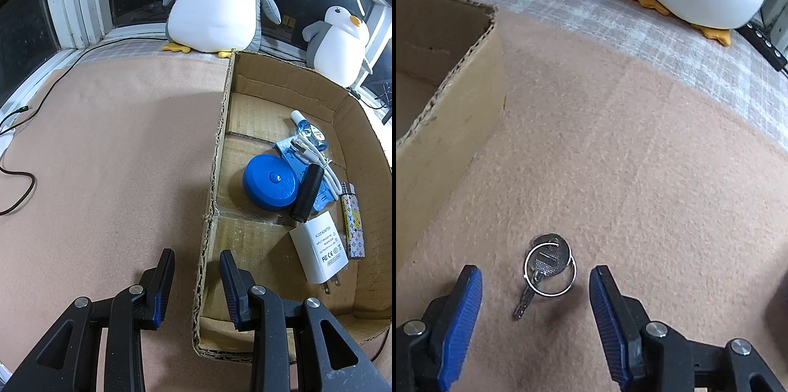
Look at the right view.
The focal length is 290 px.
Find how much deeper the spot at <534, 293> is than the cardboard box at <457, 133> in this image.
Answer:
21 millimetres
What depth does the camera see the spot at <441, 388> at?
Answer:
55 millimetres
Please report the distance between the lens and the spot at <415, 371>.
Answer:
55 millimetres
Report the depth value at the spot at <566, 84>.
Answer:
171 millimetres
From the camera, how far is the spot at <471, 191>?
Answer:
137 millimetres
